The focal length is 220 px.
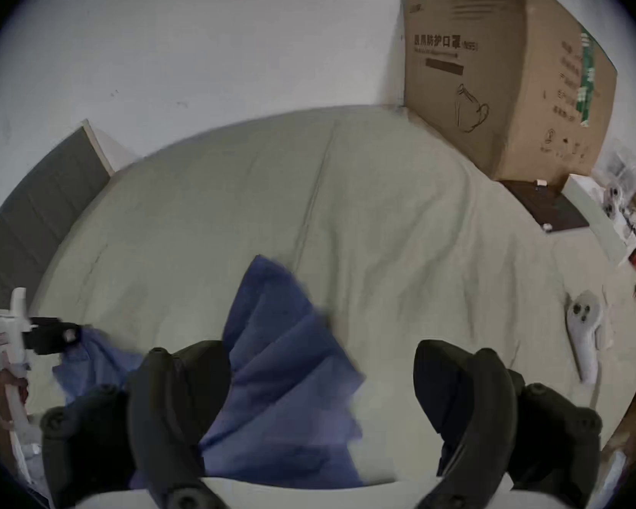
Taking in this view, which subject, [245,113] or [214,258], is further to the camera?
[245,113]

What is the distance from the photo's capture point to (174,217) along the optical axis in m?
0.38

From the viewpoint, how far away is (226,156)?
51.9 cm

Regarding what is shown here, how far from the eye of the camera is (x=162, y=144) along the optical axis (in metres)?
0.76

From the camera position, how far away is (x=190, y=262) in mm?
296

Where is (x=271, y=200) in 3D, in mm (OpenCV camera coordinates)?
(-80, -93, 361)

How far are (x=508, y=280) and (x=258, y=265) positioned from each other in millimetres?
334

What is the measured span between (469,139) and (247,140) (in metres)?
0.61

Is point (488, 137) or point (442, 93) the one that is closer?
point (488, 137)

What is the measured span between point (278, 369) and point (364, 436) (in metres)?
0.10

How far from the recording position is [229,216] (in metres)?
0.35

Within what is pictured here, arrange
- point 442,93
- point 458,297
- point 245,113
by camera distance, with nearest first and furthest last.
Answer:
1. point 458,297
2. point 442,93
3. point 245,113

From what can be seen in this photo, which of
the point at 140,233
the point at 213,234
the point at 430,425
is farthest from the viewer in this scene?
the point at 140,233

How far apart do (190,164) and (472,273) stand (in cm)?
71.3

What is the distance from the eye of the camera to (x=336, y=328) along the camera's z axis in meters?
0.21

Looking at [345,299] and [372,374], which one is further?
[345,299]

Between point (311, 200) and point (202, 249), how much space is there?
0.19 metres

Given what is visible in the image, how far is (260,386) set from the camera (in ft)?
0.59

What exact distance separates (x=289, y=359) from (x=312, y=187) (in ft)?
0.92

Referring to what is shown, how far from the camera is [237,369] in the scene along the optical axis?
191 millimetres

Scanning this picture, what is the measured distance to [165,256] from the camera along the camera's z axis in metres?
0.31

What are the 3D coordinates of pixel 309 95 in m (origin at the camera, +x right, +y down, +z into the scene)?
(-0.033, -0.617, 0.697)

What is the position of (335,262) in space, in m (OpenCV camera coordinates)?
(0.022, 0.009, 0.267)
